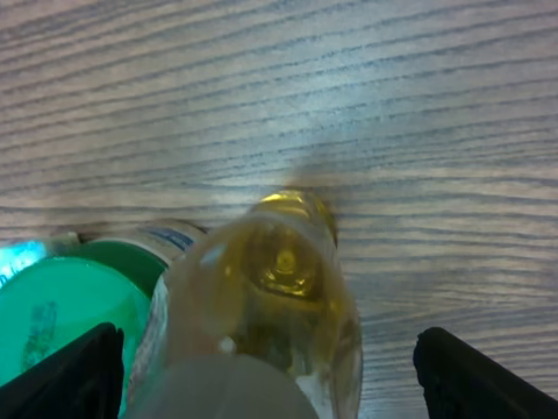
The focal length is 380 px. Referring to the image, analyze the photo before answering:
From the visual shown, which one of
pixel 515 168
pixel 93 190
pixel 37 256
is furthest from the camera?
pixel 93 190

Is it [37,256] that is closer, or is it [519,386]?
[519,386]

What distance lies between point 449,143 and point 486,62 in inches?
1.61

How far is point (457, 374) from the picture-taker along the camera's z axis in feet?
0.255

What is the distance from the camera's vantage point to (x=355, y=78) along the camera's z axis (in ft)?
0.595

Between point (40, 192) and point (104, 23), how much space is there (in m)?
0.096

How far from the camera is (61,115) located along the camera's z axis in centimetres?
19.8

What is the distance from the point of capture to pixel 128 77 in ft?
0.632

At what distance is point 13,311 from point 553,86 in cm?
23.7

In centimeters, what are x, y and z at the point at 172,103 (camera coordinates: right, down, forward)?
(-5.4, -5.4, 19.1)

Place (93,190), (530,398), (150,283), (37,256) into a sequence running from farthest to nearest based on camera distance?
(93,190)
(37,256)
(150,283)
(530,398)

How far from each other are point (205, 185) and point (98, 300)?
9.0 centimetres

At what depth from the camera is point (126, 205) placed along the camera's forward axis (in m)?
0.199

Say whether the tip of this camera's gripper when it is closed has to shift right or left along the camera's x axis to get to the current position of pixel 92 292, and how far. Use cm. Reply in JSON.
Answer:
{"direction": "left", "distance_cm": 5.7}

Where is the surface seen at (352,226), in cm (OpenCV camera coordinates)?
(3.7, 0.8, 18.8)

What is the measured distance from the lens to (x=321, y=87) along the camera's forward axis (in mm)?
183

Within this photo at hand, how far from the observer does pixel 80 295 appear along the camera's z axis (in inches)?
4.57

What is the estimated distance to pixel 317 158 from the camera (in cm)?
18.7

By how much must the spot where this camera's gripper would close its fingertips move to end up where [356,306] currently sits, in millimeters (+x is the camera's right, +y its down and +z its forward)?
(39, 15, 95)

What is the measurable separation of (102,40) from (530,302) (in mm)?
252

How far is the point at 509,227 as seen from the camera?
18.1 centimetres

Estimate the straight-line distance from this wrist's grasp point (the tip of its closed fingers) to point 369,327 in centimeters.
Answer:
11.1

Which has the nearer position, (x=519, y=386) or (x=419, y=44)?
(x=519, y=386)

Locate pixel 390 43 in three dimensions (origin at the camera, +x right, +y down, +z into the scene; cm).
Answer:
(5.3, -7.9, 17.8)

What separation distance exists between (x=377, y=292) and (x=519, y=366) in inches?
3.13

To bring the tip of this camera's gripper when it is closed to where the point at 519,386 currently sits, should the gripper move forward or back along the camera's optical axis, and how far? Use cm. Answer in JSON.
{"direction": "back", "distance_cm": 3.1}
